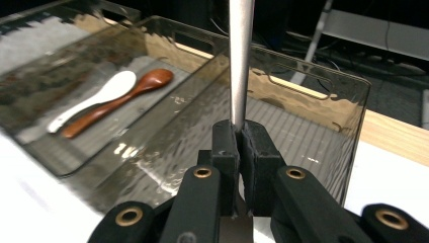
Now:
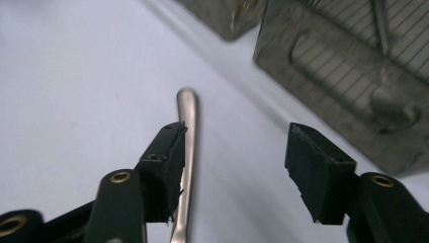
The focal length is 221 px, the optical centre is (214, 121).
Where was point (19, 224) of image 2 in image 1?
on the gripper
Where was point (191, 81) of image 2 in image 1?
out of view
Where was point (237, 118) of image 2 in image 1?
out of view
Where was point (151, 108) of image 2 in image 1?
out of view
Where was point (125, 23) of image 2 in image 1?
out of view
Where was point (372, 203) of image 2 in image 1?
on the gripper
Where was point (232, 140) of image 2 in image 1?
out of view
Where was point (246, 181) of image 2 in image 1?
out of view
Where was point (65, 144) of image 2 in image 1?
out of view
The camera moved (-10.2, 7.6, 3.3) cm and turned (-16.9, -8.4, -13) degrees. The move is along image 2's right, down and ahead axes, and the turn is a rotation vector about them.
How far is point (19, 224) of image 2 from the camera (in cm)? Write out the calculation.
Match in image 1: it moves with the camera, so can't triangulate
Depth ≈ 5.1 cm
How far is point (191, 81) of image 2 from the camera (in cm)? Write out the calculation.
Match in image 1: out of view, so can't triangulate
Depth ≈ 19.5 cm
